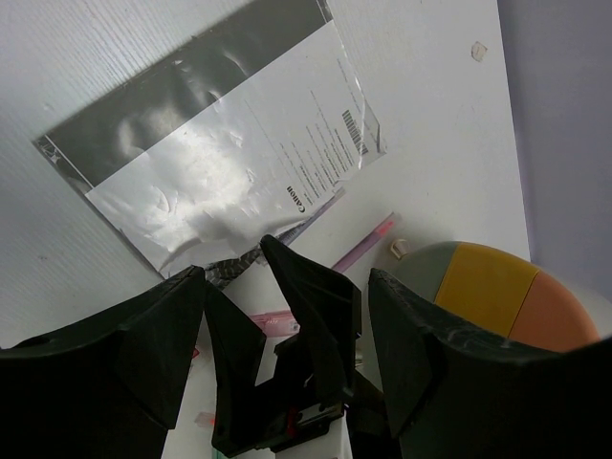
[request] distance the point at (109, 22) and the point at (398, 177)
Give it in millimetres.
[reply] 332 mm.
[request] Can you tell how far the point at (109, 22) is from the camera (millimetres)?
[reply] 255 mm.
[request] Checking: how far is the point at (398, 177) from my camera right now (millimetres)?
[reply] 458 mm.
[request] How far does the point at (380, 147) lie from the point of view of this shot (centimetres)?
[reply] 41.9 cm.
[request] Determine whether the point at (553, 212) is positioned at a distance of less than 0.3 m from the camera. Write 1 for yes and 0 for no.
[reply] 0
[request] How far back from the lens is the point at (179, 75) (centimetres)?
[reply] 28.6 cm.
